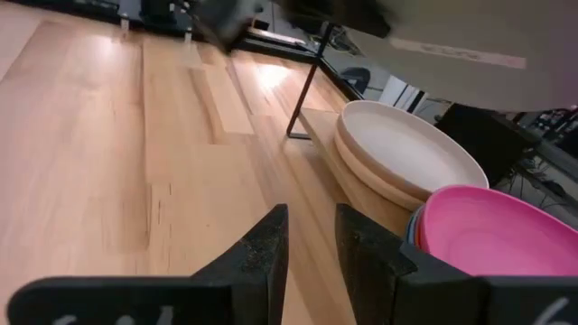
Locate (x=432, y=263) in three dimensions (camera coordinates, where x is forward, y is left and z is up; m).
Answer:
(0.063, -0.031, -0.021)

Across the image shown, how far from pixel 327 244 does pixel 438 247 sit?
0.348 ft

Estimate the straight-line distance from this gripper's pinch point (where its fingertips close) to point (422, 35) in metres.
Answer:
0.153

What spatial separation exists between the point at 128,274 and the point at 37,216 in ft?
0.276

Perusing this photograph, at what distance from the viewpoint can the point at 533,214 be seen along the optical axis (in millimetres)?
270

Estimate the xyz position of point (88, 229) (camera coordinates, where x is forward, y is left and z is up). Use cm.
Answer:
(22.1, 15.3, -5.0)

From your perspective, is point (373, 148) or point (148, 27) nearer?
point (373, 148)

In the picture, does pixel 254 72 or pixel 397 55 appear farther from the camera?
pixel 254 72

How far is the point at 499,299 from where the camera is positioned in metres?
0.035

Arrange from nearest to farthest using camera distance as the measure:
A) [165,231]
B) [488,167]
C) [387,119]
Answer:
[165,231] < [387,119] < [488,167]

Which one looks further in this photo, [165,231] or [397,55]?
[165,231]

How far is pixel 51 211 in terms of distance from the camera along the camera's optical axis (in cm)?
22.2

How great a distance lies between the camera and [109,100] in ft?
1.150

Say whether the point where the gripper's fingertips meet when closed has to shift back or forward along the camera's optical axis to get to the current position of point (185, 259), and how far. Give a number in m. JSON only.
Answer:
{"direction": "forward", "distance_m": 0.120}

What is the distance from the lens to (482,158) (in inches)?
74.91

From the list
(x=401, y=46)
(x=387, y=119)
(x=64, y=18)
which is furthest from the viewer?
(x=64, y=18)

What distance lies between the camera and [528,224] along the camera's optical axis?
26.8cm

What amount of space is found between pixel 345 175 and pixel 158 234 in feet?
0.611

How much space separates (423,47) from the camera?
0.199 meters

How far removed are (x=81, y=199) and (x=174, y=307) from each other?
0.257 metres

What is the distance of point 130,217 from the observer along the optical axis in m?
0.241

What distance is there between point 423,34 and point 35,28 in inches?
20.75

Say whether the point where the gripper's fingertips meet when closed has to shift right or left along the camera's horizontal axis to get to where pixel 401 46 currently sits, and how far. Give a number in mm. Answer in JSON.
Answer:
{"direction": "right", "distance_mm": 68}

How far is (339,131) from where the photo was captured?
332 mm

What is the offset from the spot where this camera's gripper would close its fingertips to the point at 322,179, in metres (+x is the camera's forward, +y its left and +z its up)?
(0.263, -0.031, -0.001)

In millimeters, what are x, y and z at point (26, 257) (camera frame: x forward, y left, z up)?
(193, 174, -62)

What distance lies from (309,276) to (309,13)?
0.209 m
